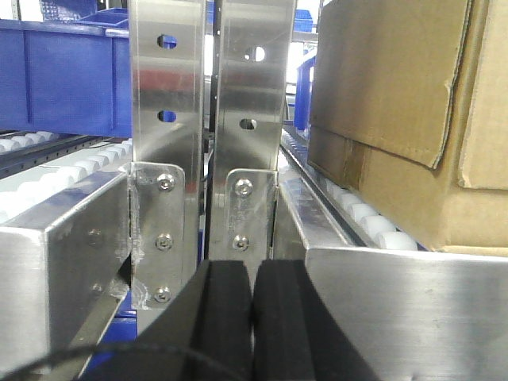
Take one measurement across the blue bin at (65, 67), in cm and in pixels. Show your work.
Actual size ~ 17.7 cm
Opposite edges: (65, 24), (65, 132)
Apparent size = 132 - 24 = 108 px
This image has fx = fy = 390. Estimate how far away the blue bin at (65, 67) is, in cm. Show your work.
Depth = focal length * actual size / apparent size = 390 * 17.7 / 108 = 63.9 cm
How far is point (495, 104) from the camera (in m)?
0.229
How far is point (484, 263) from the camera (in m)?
0.172
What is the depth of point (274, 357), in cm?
6.6
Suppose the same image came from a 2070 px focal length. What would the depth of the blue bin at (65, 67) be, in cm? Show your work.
Depth = focal length * actual size / apparent size = 2070 * 17.7 / 108 = 339.2 cm
